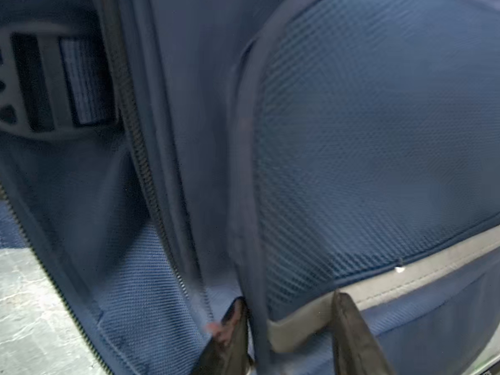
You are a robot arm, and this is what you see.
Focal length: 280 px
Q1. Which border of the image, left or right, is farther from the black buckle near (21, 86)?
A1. right

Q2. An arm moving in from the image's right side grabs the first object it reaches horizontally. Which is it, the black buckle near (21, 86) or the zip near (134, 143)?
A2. the zip

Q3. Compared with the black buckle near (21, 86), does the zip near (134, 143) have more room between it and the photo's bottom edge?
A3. no

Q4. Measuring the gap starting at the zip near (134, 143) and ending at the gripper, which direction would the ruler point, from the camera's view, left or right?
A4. right

